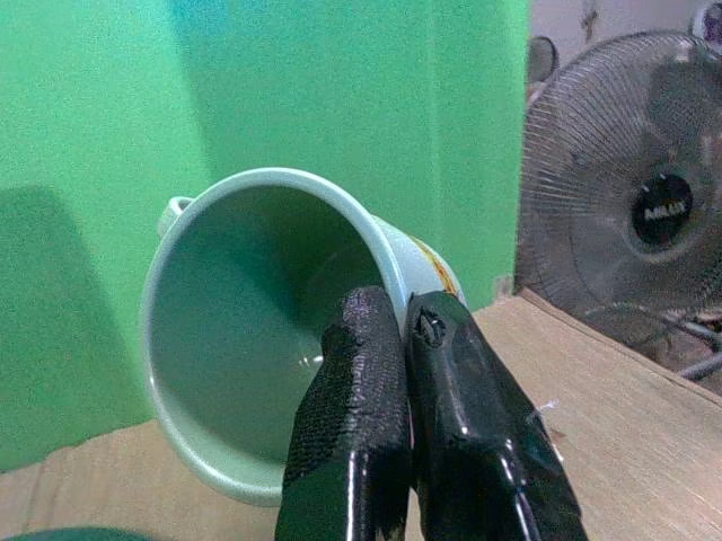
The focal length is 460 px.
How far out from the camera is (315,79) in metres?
0.300

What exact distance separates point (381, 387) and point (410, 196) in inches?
12.00

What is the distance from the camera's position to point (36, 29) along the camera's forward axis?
9.30 inches

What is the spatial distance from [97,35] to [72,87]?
31 millimetres

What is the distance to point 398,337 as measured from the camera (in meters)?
0.076

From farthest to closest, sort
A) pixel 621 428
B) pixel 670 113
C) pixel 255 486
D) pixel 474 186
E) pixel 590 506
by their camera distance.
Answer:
1. pixel 670 113
2. pixel 474 186
3. pixel 621 428
4. pixel 590 506
5. pixel 255 486

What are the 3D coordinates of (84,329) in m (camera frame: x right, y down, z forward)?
(-0.180, 0.039, 0.294)

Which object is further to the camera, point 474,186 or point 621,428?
point 474,186

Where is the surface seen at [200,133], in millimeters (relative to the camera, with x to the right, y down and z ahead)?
(-101, -85, 283)

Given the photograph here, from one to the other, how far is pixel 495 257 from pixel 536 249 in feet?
0.834

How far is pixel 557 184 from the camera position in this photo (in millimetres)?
593

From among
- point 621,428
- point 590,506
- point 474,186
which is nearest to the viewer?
point 590,506

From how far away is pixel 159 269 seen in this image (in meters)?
0.117

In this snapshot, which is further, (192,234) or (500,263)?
(500,263)

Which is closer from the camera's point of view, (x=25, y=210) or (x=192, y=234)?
(x=192, y=234)

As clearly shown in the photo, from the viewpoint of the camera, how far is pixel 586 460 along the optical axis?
28.4 centimetres

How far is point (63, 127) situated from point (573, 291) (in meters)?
0.657

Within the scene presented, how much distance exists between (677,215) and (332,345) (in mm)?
734

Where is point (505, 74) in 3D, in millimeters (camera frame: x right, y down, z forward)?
(111, -152, 356)

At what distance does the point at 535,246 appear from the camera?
0.637m

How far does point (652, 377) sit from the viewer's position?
0.344 metres

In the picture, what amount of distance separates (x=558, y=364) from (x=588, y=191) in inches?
12.92

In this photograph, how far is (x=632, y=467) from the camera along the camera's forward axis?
0.907ft
